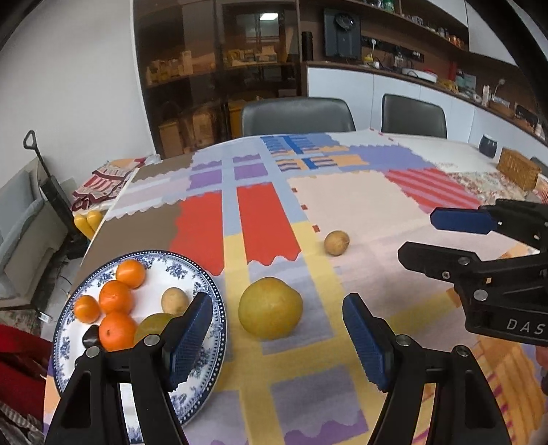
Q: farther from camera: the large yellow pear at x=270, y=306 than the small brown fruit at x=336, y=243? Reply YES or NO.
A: NO
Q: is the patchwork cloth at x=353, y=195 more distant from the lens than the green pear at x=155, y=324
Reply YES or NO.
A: YES
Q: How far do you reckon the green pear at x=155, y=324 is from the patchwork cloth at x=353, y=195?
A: About 30.8 cm
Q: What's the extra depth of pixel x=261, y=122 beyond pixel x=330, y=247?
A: About 37.5 cm
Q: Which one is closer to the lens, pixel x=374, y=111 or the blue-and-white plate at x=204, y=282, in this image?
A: The blue-and-white plate at x=204, y=282
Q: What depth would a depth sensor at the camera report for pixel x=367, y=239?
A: About 25.1 cm
